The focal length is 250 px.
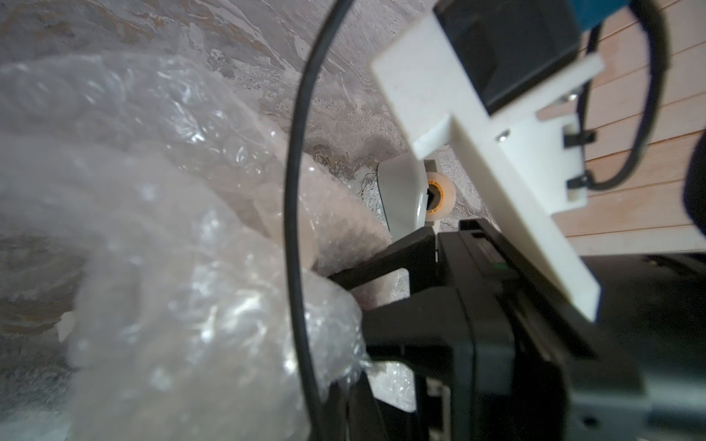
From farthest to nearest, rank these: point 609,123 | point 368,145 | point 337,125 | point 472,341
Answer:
point 609,123, point 368,145, point 337,125, point 472,341

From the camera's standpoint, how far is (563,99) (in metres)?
0.07

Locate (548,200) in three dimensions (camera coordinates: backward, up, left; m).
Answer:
(-0.082, 0.008, -0.067)

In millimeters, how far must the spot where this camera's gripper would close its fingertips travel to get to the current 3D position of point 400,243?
60

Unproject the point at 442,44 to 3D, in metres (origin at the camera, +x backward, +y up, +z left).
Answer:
(-0.068, 0.047, -0.026)

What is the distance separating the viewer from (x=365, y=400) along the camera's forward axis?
0.229 feet

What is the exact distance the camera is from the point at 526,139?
0.259 feet

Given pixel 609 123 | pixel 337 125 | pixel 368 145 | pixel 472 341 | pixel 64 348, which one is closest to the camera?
pixel 472 341

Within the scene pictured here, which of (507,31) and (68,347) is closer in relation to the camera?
(507,31)

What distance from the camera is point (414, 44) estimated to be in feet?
0.23

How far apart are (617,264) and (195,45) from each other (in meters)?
0.25

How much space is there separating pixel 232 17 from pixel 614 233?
0.68 m

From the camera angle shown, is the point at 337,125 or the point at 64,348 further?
the point at 337,125

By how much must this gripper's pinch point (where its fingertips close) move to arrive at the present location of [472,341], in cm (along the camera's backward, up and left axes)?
(3.1, 2.2, -3.3)

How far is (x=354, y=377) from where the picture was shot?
78mm

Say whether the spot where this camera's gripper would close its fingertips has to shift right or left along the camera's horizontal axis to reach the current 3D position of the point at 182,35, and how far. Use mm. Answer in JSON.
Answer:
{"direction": "left", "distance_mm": 112}

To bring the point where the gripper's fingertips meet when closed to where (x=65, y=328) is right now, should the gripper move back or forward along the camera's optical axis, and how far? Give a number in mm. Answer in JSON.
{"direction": "forward", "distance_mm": 24}

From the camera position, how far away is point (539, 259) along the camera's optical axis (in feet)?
0.24

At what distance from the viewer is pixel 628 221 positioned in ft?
1.48

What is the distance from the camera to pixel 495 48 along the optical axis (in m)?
0.07

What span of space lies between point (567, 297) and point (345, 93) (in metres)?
0.25

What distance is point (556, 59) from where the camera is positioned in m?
0.06

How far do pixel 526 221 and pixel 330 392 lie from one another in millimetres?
73

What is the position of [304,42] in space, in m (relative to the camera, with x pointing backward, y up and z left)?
(-0.233, 0.161, 0.040)

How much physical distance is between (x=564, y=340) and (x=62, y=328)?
7.87 inches

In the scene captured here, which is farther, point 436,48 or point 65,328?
point 65,328
